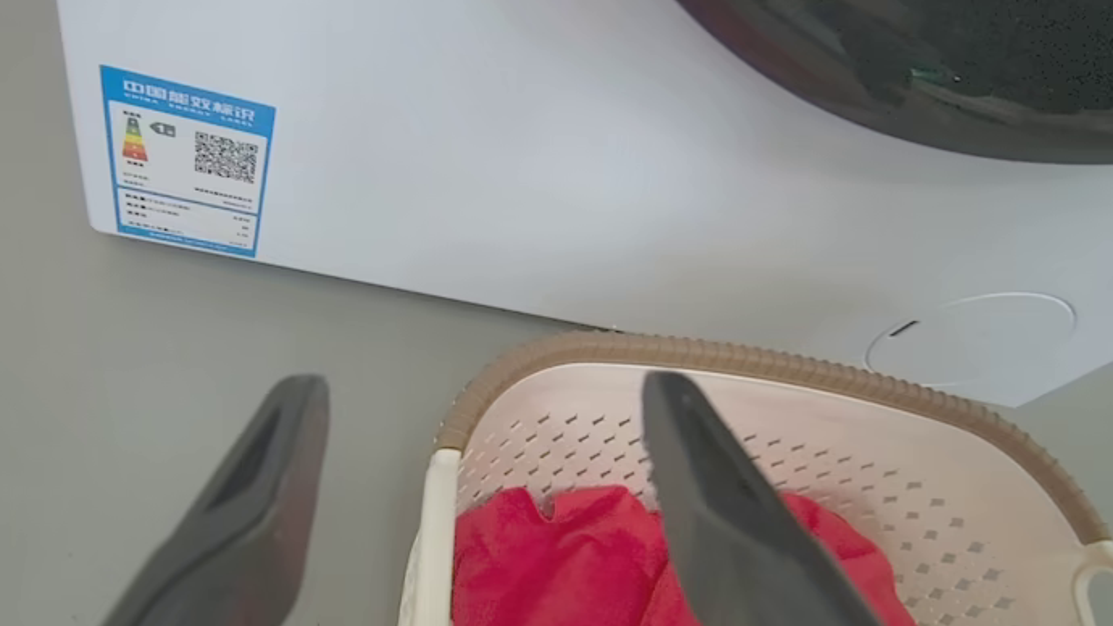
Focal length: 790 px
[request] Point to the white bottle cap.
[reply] Not found
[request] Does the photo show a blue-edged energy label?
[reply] Yes
